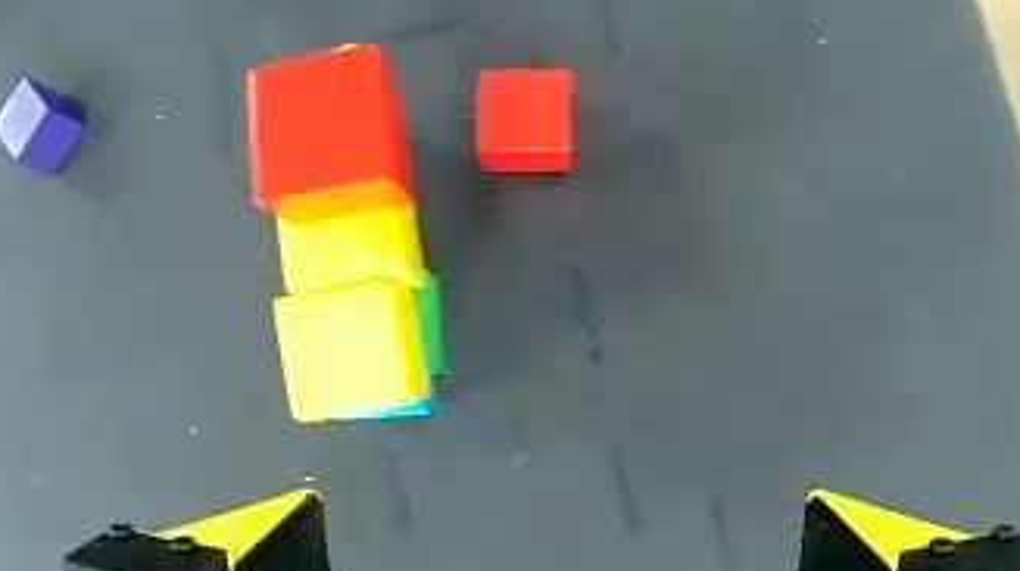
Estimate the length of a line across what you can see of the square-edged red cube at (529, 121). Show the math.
True size ≈ 3.3 cm
Opposite edges: (475, 121), (572, 121)
Size in the image = 572 - 475 = 97 px
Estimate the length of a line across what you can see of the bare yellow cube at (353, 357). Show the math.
True size ≈ 3.1 cm
Opposite edges: (340, 285), (364, 414)
Size in the image = √((364 - 340)² + (414 - 285)²) = 131 px
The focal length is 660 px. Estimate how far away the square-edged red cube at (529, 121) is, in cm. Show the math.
Depth = focal length · true size / size in the image = 660 · 3.3 / 97 = 22.5 cm
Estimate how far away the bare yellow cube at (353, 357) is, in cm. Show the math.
Depth = focal length · true size / size in the image = 660 · 3.1 / 131 = 15.6 cm
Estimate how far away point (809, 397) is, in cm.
24.1
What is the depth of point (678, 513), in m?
0.23
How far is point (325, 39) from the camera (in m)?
0.24
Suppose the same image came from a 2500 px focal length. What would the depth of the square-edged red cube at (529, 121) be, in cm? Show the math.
Depth = focal length · true size / size in the image = 2500 · 3.3 / 97 = 85.1 cm
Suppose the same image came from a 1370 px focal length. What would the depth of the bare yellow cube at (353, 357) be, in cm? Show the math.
Depth = focal length · true size / size in the image = 1370 · 3.1 / 131 = 32.4 cm
